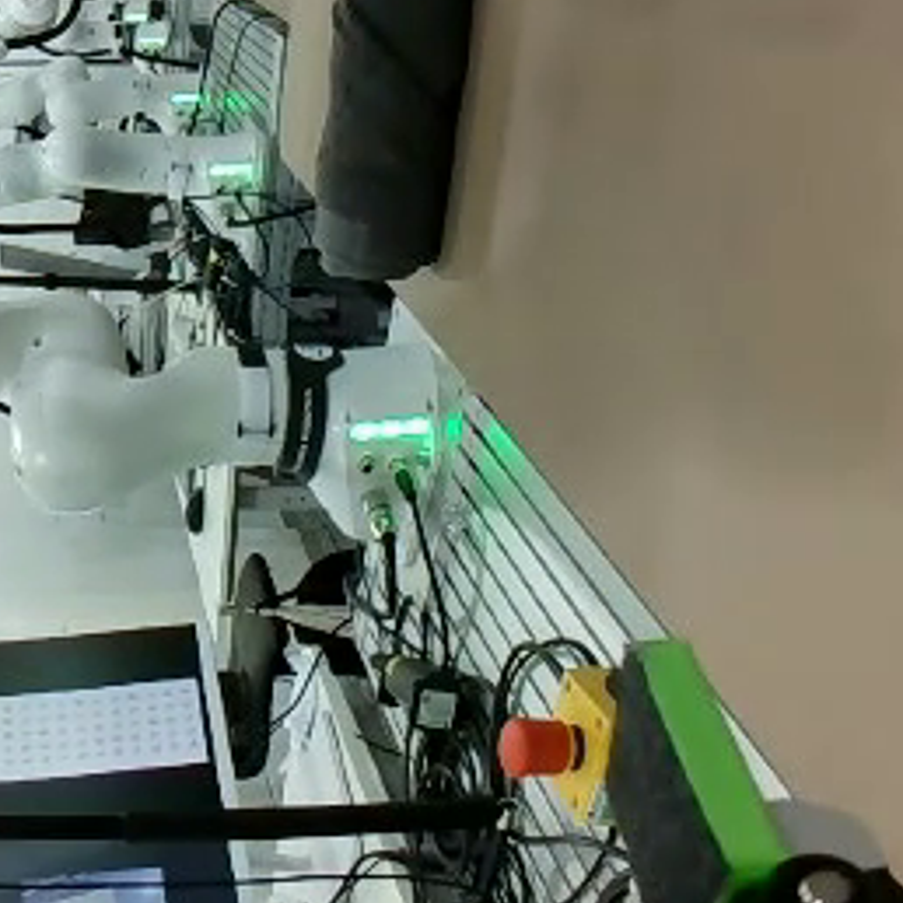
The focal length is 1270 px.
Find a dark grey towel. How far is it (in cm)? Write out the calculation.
Position in the image: (397, 92)
Edges: (328, 97), (460, 111)
Span in pixels = sqrt((460 - 328)**2 + (111 - 97)**2) = 133 px
Physical span ~ 7.9 cm
Distance = focal length * physical span / span in pixels = 1270 * 7.9 / 133 = 75.4 cm
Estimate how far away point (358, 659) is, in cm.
149.3
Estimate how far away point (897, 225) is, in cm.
35.2
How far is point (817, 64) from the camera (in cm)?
39.4
